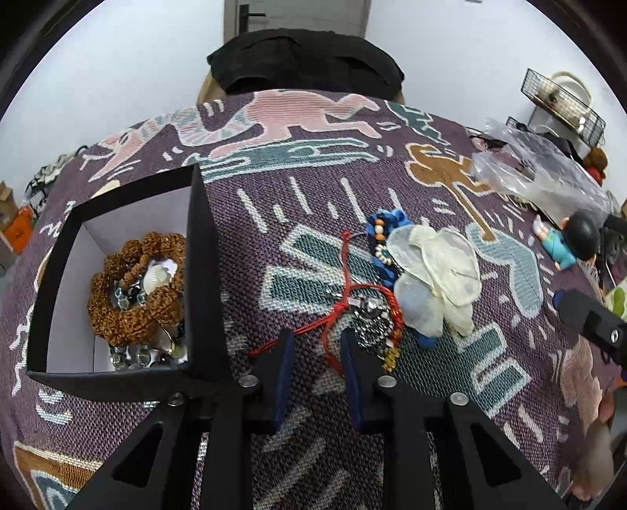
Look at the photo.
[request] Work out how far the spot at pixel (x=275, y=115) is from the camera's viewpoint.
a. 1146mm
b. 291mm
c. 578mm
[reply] b.
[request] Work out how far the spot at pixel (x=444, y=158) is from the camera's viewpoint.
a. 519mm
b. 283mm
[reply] b.
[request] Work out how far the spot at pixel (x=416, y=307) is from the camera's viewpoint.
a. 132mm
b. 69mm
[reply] a.
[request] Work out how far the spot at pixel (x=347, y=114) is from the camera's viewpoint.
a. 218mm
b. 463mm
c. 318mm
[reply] c.
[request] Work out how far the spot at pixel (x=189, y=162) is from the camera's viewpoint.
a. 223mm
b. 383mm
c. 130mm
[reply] a.
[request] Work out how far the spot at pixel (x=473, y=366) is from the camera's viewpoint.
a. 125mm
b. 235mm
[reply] a.
